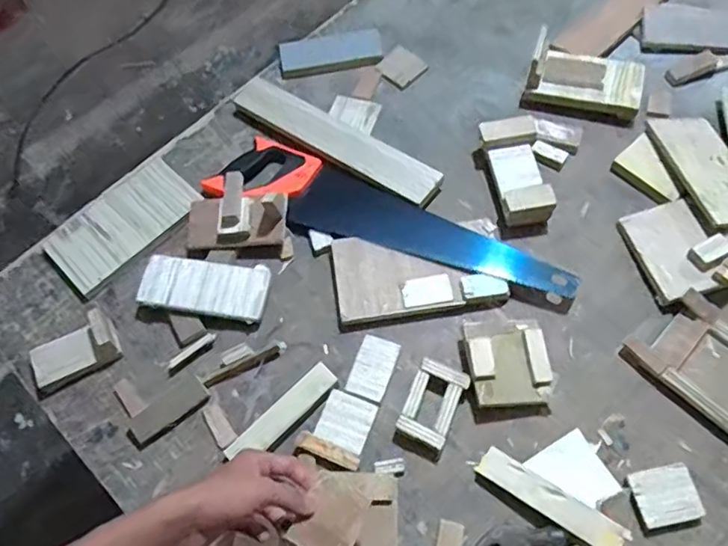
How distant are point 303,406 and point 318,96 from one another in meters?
0.516

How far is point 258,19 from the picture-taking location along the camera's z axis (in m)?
2.490

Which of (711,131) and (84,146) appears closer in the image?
(711,131)

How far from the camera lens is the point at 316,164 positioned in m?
0.823

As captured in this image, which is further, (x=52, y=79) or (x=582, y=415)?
(x=52, y=79)

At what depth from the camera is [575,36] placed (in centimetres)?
92.0

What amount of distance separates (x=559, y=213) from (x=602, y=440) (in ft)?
1.014

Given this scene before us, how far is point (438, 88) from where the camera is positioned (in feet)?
3.024

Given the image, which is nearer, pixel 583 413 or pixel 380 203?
pixel 583 413

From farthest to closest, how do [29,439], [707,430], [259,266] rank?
[29,439] → [259,266] → [707,430]

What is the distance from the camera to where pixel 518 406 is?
667 mm

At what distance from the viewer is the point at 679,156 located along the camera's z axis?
2.590ft

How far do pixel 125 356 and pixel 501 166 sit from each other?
22.40 inches

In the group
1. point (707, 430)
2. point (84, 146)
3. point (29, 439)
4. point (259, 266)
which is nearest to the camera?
point (707, 430)

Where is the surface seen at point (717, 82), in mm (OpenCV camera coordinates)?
(544, -293, 869)

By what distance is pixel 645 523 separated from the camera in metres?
0.602

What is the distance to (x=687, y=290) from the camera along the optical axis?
27.74 inches

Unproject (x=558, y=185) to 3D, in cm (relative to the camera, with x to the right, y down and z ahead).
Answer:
(28.0, -12.5, 81.4)

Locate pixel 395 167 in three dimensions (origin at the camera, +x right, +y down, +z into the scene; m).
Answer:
(0.044, -0.151, 0.805)

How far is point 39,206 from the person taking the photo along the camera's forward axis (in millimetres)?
2104

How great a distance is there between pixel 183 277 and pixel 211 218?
9.5 cm

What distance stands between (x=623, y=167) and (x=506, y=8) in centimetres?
37.4

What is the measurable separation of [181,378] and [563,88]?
0.687 m
